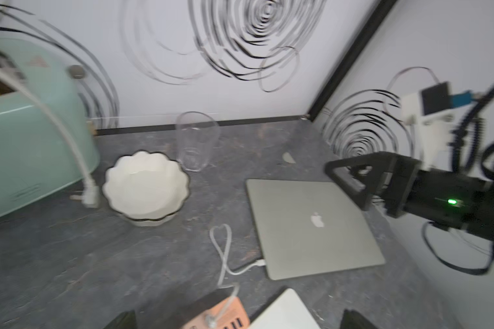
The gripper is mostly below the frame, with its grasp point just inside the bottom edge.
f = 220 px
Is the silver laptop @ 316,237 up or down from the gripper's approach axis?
Down.
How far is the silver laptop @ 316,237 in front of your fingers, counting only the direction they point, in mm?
324 mm.
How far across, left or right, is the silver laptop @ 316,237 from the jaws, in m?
Right: 0.173 m.
